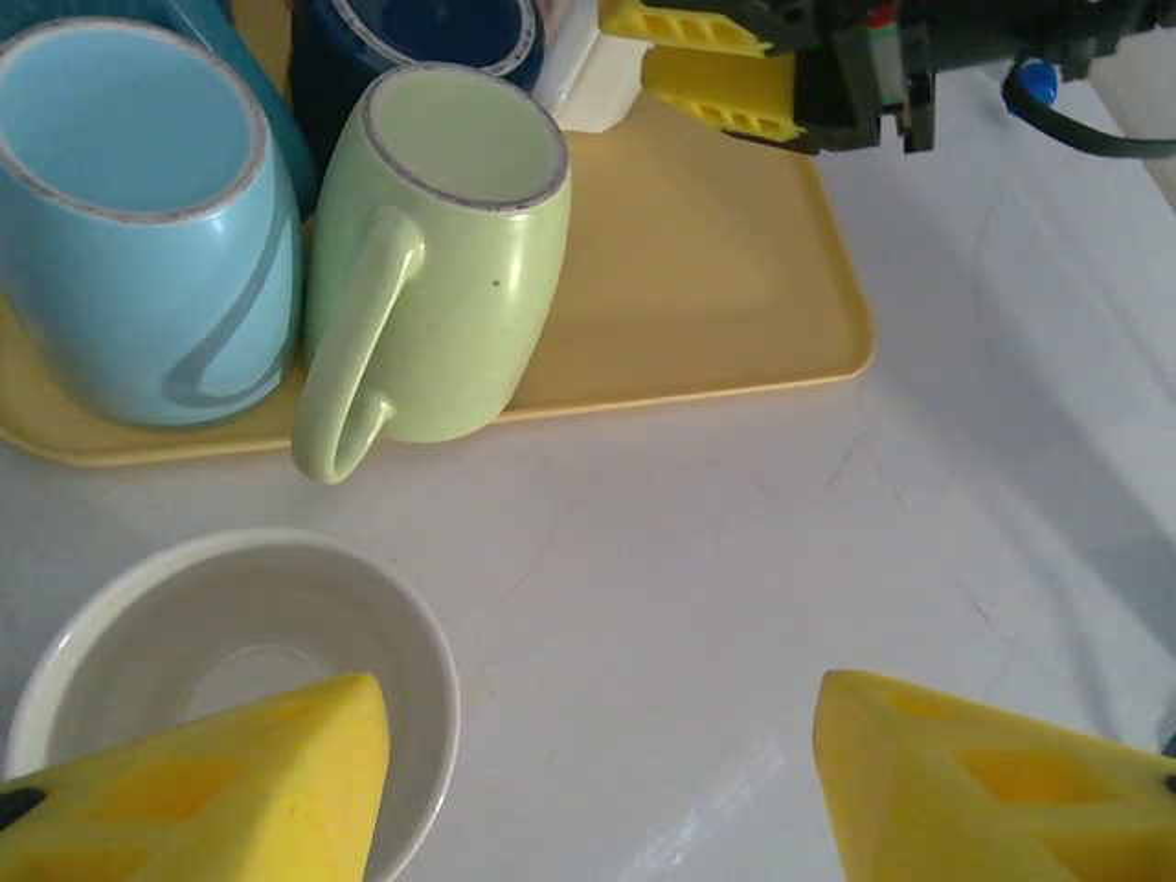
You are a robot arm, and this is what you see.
Give me the longest visible dimension of the mug at (447, 188).
Answer: Roughly 12.1cm.
will need to grip the mug at (447, 188), how wide is it
Answer: My estimate is 7.3cm.
Which is further off, the cup at (344, 41) or the mug at (447, 188)?
Answer: I think the cup.
How far is it from the mug at (447, 188) over to the cup at (344, 41)?
Answer: It comes to 7.9cm.
distance from camera to the handle at (340, 418)?
Answer: That's 20.3cm.
